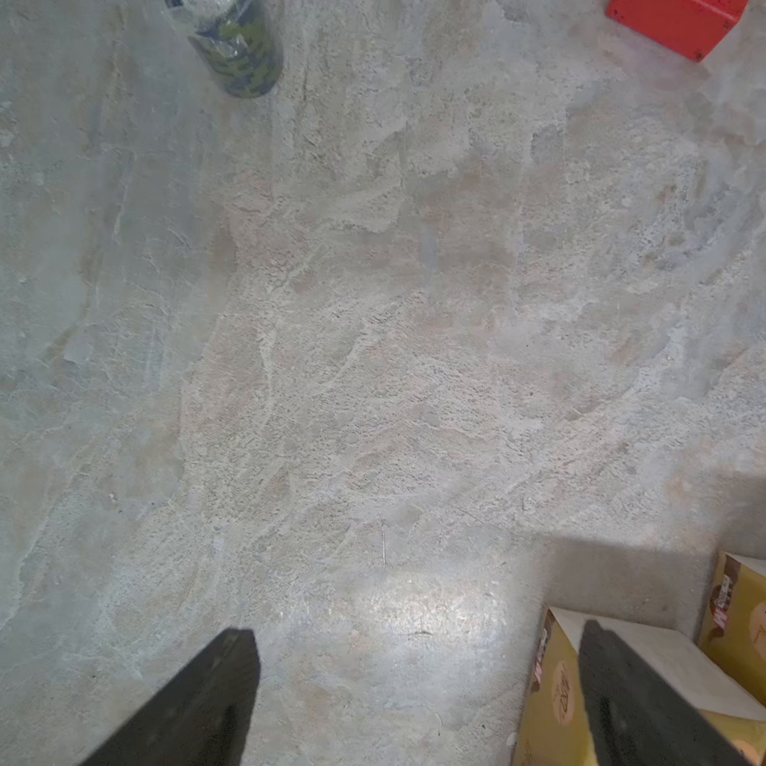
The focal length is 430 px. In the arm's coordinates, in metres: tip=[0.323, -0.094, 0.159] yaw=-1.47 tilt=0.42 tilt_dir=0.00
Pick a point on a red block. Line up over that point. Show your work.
Red block: pixel (687, 25)
Spot straight below the gripper: (412, 481)
Error right in the image: about 0.137 m
Error up in the image: about 0.218 m
Image right, in the arm's axes = (cos(yaw), sin(yaw)) = (cos(-1.47), sin(-1.47)) = (0.101, -0.995)
Image up, in the arm's axes = (-sin(yaw), cos(yaw)) = (0.995, 0.101)
Move = error right * image right + error up * image up = 0.137 * (0.101, -0.995) + 0.218 * (0.995, 0.101) = (0.231, -0.114) m
Goal = tip + move = (0.323, -0.094) + (0.231, -0.114) = (0.554, -0.208) m
Distance to move = sqrt(0.231^2 + (-0.114)^2) = 0.258 m
Lined up before the move (within 0.02 m)? 0.258 >= 0.02, so no
